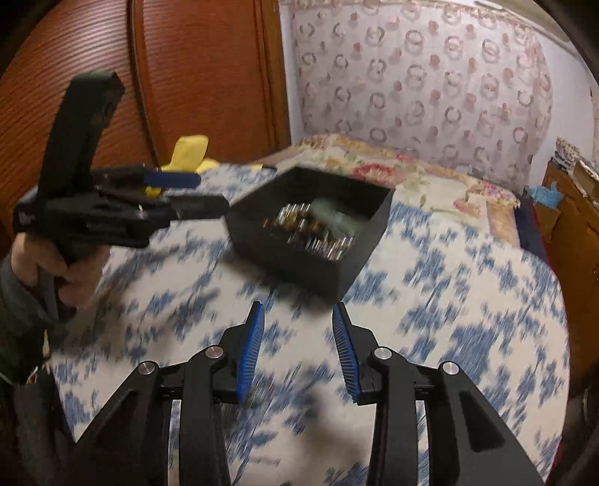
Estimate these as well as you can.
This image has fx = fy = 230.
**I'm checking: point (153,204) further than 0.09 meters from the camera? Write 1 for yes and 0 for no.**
1

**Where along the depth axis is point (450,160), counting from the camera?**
Somewhere near 152.1 centimeters.

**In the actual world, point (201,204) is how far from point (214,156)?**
I'd say 99.8 centimeters.

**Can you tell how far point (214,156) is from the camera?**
I'd estimate 98.1 centimeters.

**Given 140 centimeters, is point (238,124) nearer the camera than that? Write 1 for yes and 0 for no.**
1

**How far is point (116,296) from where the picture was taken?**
Maybe 21.2 centimeters.

